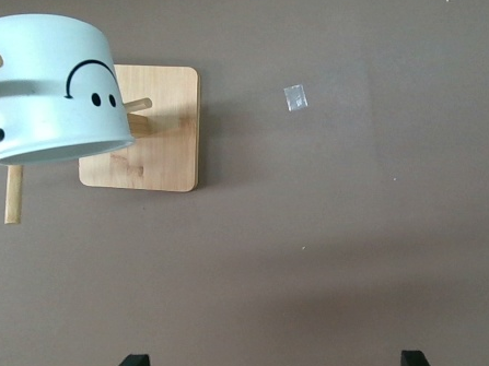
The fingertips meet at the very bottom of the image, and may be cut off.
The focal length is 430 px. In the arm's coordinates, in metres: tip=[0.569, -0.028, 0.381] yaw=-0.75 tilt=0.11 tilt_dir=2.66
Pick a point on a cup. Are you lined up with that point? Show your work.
Cup: pixel (53, 105)
Where the gripper would land: (330, 215)
Error right in the image: about -0.164 m
Error up in the image: about 0.114 m
Image right, in the arm's axes = (cos(yaw), sin(yaw)) = (cos(-0.75), sin(-0.75)) = (0.732, -0.682)
Image up, in the arm's axes = (-sin(yaw), cos(yaw)) = (0.682, 0.732)
Move = error right * image right + error up * image up = -0.164 * (0.732, -0.682) + 0.114 * (0.682, 0.732) = (-0.042, 0.195) m
New position = tip + move = (0.569, -0.028) + (-0.042, 0.195) = (0.527, 0.167) m
Length of the move = sqrt((-0.042)^2 + 0.195^2) = 0.199 m
Lined up (within 0.02 m)? 0.199 >= 0.02, so no
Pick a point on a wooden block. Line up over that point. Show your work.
Wooden block: pixel (160, 162)
Where the gripper would land: (330, 215)
Error right in the image: about -0.222 m
Error up in the image: about 0.072 m
Image right, in the arm's axes = (cos(yaw), sin(yaw)) = (cos(-0.75), sin(-0.75)) = (0.732, -0.682)
Image up, in the arm's axes = (-sin(yaw), cos(yaw)) = (0.682, 0.732)
Move = error right * image right + error up * image up = -0.222 * (0.732, -0.682) + 0.072 * (0.682, 0.732) = (-0.113, 0.204) m
New position = tip + move = (0.569, -0.028) + (-0.113, 0.204) = (0.456, 0.176) m
Length of the move = sqrt((-0.113)^2 + 0.204^2) = 0.233 m
Already lined up (within 0.02 m)? 0.233 >= 0.02, so no
